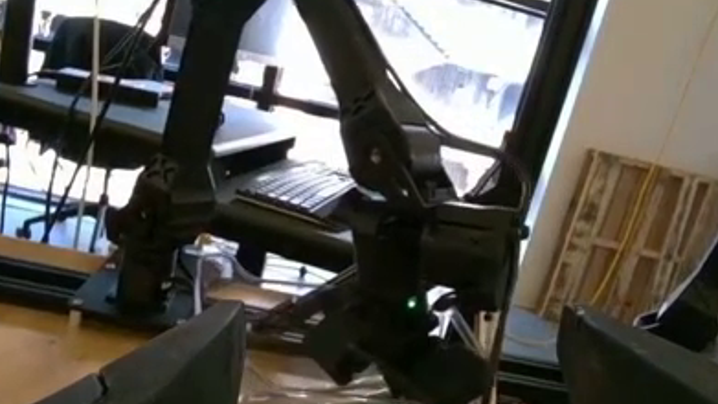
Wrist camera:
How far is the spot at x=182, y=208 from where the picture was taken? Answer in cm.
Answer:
~60 cm
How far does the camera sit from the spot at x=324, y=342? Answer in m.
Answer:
~0.56 m
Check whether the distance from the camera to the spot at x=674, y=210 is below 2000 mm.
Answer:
no
